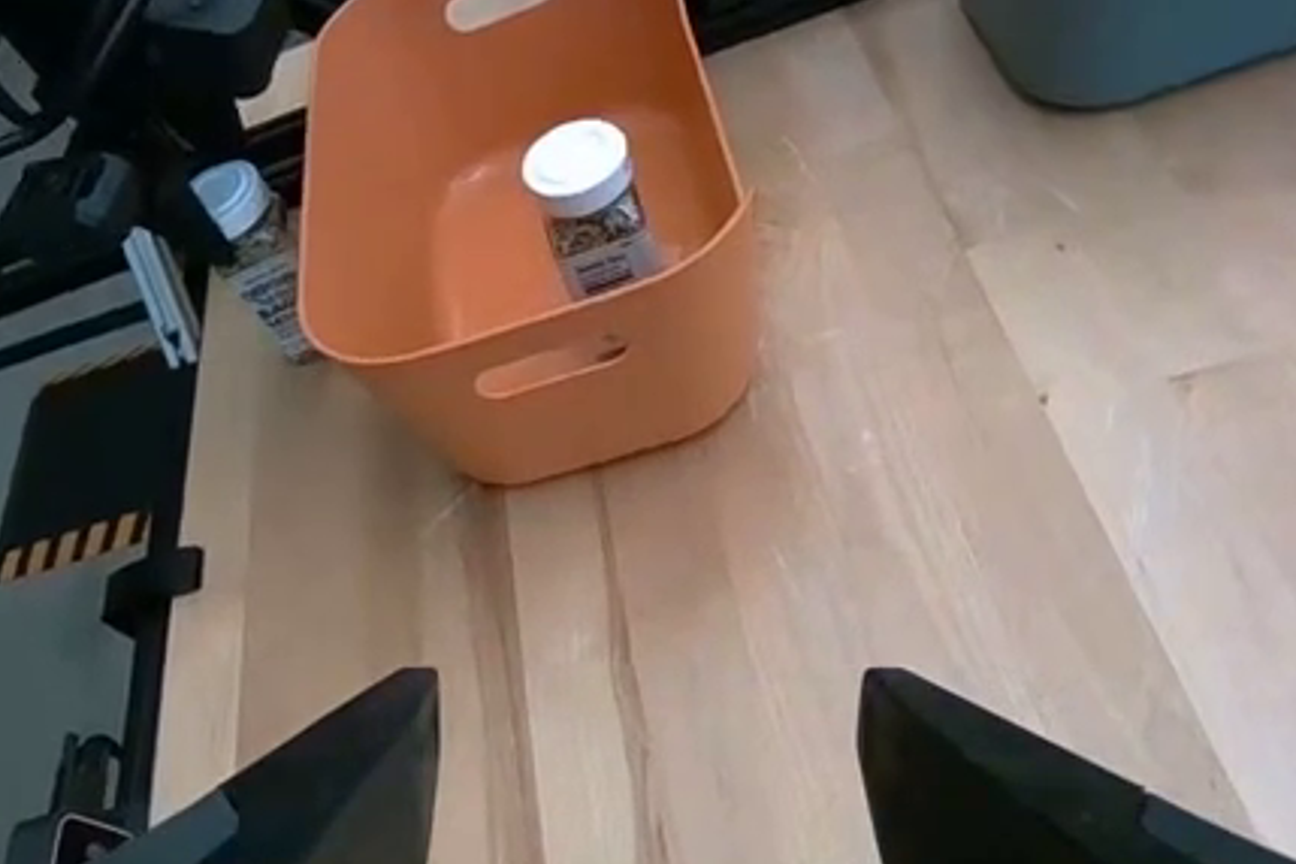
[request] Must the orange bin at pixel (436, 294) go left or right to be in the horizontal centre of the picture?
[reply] right
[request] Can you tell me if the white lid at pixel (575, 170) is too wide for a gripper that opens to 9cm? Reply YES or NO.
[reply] NO
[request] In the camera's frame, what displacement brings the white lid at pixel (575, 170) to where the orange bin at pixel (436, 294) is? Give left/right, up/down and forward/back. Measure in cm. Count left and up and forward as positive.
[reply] 7, -2, 14
